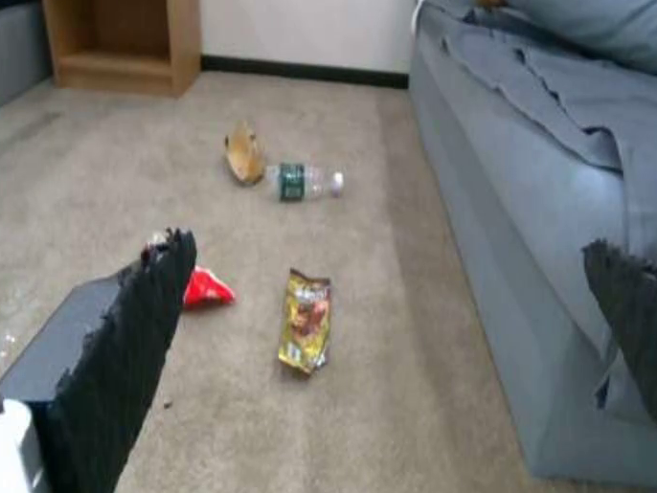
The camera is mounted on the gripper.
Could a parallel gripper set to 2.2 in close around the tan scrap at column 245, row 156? nope
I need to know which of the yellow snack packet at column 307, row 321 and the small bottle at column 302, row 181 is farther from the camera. the small bottle
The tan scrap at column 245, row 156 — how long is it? ~5.7 in
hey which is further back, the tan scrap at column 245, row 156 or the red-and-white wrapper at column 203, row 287 the tan scrap
